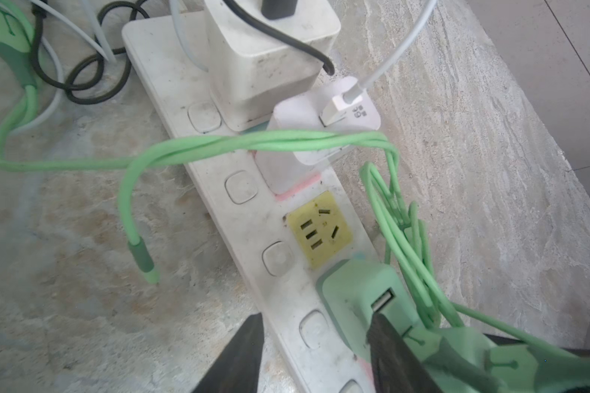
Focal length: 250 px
Operator: Is the free yellow socket at (318, 233) less than 60 millimetres in width? Answer yes or no.
Robot: Yes.
Operator: Toward the free yellow socket at (318, 233), how far does the green adapter at (358, 290) need to go in each camera direction: left/right, up/down, forward/back? (Unit: millimeters) Positive means right and up and forward.
Robot: [-17, 14, 46]
